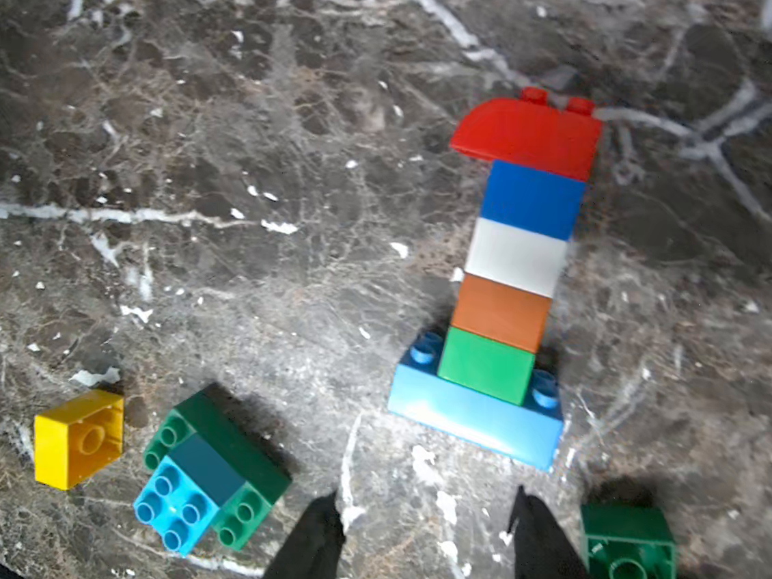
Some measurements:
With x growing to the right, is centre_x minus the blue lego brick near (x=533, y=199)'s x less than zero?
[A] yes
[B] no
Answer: A
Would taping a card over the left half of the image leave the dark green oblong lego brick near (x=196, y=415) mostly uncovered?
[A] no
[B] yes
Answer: A
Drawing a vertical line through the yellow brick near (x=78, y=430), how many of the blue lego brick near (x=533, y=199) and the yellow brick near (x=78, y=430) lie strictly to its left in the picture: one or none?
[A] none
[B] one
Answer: A
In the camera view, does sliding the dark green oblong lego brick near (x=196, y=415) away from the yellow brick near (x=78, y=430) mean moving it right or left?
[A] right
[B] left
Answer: A
